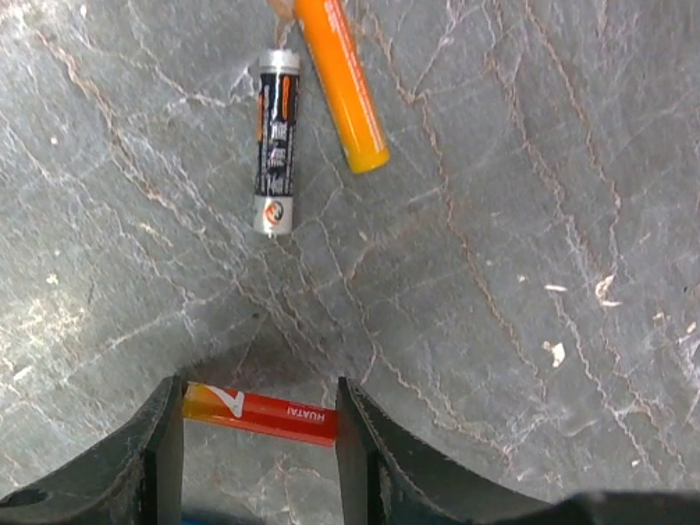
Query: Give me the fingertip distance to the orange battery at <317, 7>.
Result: 9.4cm
